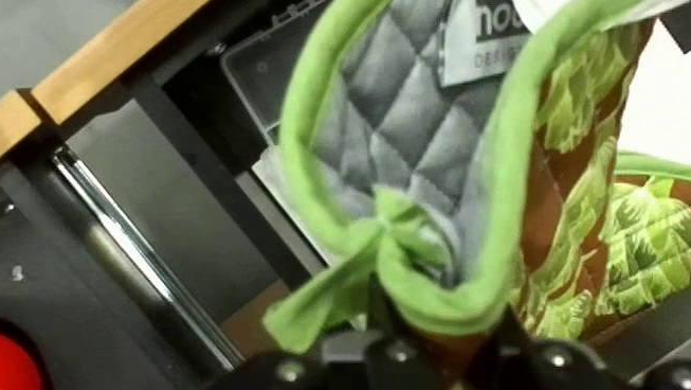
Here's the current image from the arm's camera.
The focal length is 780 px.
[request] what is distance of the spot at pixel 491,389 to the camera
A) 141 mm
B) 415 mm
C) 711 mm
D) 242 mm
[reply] A)
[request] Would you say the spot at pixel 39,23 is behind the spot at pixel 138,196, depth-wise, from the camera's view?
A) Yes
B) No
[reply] A)
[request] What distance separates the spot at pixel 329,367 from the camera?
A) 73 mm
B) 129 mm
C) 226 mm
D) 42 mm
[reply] B)
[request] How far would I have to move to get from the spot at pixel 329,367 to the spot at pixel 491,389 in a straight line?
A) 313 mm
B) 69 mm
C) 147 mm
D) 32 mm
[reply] D)
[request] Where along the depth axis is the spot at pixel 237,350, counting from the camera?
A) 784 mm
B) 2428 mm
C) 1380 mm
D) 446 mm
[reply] D)
